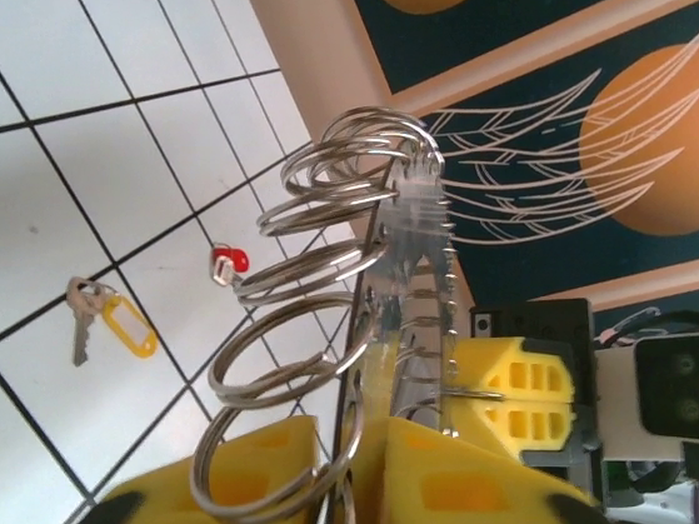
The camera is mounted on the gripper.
Measured from the camera, the yellow plastic tag near [113, 323] is 31 cm away.
Looking at the surface at [241, 378] and the surface at [258, 184], what sits nearer the lens is the surface at [241, 378].
distance from the surface at [109, 3] to the yellow plastic tag near [113, 323] is roughly 26 cm
The distance between the camera and the surface at [143, 410] comes out to 31 cm.
